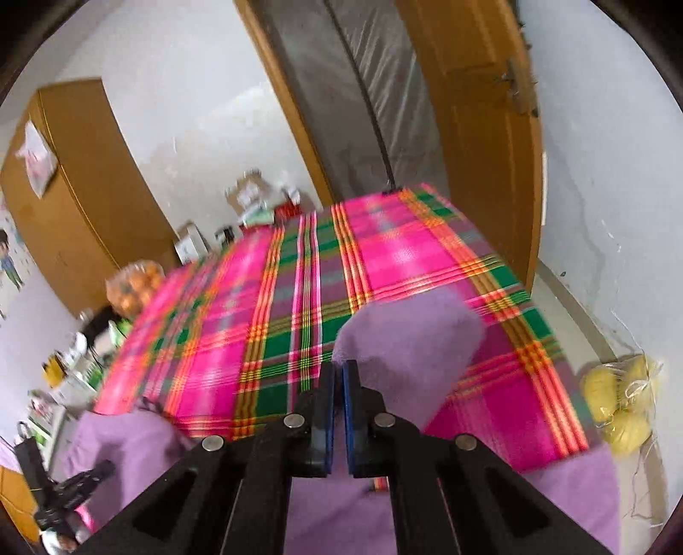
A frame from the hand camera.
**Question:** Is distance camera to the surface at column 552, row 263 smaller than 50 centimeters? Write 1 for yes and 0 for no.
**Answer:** 0

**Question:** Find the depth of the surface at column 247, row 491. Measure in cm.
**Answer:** Roughly 4.6 centimeters.

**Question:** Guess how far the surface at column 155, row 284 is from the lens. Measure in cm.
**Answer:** Roughly 86.4 centimeters.

